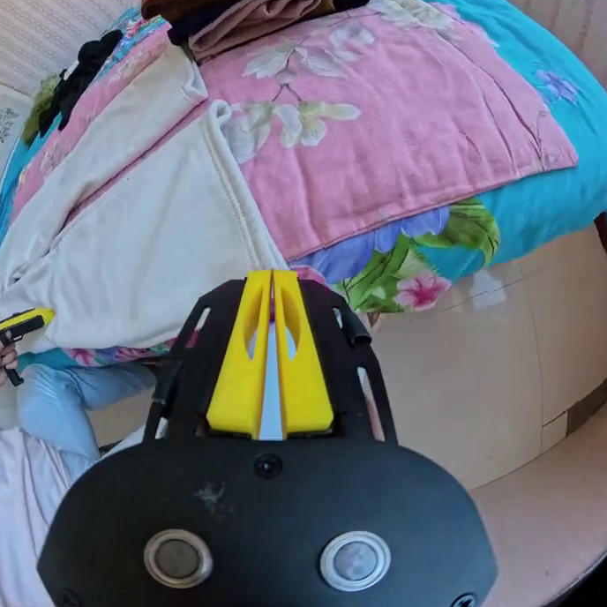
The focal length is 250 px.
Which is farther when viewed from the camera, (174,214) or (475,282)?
(475,282)

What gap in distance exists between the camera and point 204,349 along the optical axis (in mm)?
76

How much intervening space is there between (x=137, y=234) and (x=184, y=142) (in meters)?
0.121

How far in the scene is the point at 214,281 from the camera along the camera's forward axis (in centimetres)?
22.1

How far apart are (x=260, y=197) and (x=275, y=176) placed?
0.95 inches

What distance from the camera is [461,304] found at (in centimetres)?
63.3

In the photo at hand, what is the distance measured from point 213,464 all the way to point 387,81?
0.316 metres

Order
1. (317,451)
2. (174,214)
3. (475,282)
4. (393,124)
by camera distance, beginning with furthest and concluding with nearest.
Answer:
(475,282)
(174,214)
(393,124)
(317,451)

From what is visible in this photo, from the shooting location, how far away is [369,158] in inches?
7.25

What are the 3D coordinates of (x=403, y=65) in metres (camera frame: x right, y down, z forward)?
(0.123, -0.253, 0.181)

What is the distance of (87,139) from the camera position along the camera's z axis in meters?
0.316

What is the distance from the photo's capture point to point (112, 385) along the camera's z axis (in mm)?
577

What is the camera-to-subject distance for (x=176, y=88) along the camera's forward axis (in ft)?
0.806

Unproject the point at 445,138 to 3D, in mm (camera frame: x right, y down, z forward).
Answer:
(131, -138, 169)

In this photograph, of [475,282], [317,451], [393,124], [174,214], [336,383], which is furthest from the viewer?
[475,282]

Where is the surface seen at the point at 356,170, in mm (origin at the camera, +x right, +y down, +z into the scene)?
(48, -110, 188)

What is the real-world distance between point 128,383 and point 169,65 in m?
0.837

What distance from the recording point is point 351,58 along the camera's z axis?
0.640 feet

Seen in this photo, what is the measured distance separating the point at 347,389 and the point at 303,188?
0.182 m

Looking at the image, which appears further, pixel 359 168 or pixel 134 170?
pixel 134 170

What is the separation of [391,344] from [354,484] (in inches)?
26.55

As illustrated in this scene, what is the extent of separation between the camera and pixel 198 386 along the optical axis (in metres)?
0.066
